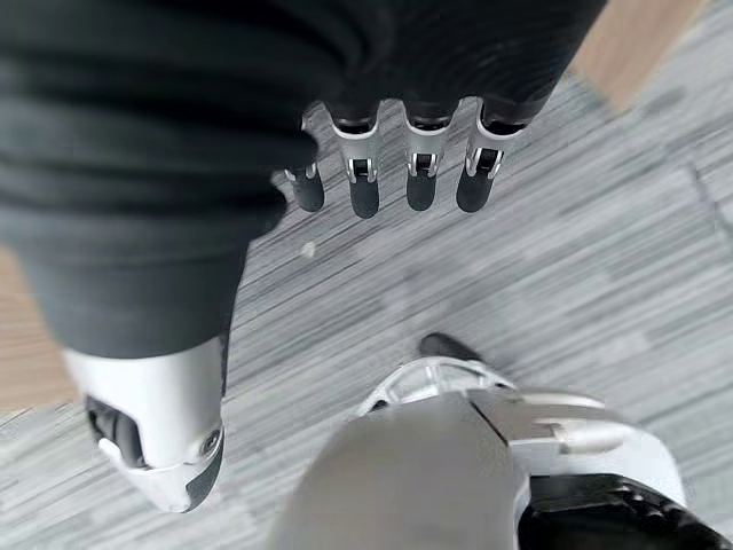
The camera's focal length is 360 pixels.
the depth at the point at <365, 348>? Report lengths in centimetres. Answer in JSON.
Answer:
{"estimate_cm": 64.5}
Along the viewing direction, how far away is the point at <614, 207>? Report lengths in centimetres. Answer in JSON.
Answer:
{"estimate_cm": 56.6}
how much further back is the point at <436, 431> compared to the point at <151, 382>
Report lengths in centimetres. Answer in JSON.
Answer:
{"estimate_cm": 9.3}
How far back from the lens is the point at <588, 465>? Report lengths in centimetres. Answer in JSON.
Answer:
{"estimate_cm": 16.2}
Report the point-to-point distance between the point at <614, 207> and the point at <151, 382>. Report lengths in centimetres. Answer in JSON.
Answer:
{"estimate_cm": 69.0}
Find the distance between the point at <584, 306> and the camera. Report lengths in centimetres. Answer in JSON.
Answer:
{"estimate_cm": 57.4}
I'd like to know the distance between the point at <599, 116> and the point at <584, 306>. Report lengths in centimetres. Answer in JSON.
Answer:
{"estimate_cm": 30.1}
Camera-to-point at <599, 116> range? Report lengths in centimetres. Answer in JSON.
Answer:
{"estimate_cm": 57.1}
